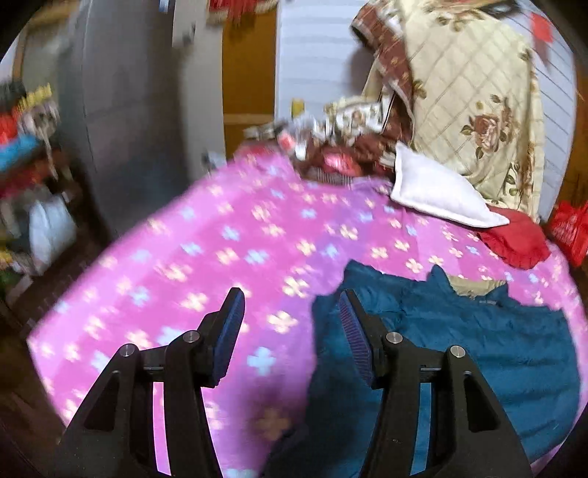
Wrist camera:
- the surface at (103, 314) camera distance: 29.0 cm
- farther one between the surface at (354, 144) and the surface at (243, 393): the surface at (354, 144)
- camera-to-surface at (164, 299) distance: 33.8 cm
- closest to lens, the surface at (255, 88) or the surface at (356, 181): the surface at (356, 181)
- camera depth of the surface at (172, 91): 99.3 cm
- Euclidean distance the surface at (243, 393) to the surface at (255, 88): 127.5 cm
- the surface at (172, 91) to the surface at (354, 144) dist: 109.2 cm
